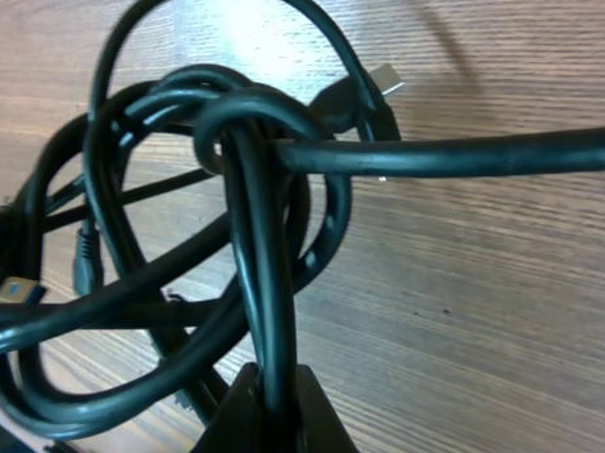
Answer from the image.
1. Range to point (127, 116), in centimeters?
11.9
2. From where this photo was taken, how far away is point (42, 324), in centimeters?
8.4
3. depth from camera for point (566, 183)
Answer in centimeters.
18.0
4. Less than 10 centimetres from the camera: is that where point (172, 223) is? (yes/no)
no
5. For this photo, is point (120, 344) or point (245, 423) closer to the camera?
point (245, 423)
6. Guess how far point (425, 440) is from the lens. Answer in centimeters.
24.4
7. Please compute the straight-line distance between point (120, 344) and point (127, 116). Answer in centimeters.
30.3
